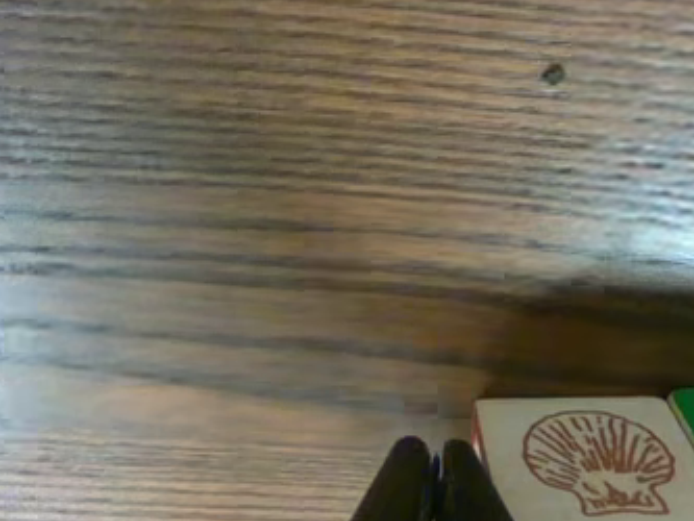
Prompt: dist the point at <251, 376> to the point at <201, 422>? [meters] Answer in a sentence.
Response: The point at <201, 422> lies at a distance from the point at <251, 376> of about 0.012 m.

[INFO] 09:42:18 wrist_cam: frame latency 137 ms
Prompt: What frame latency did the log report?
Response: The log reported a frame latency of 137 ms.

Prompt: How far apart are the point at <286, 401> and the shell cube at <607, 465> in real space, point to point? [meters] Answer in a sentence.
Response: From the point at <286, 401> to the shell cube at <607, 465> it is 0.049 m.

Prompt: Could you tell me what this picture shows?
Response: A wood-grain surface is seen from above, with a pale block bearing a reddish-brown seashell drawing, a bit of something green beside it, and dark gripper tips at the bottom edge.

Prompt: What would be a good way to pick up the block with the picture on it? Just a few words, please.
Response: Grip it gently by opposite sides.

Prompt: camera to the point at <503, 107> distance pls
[meters] Answer in a sentence.
Response: The range from the camera to the point at <503, 107> is 0.085 m.

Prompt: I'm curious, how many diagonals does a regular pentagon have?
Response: A regular pentagon has five diagonals.

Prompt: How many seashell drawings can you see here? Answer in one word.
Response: One

Prompt: More than 0.2 m between the camera and the shell cube at <607, 465>? (yes/no)
Response: No

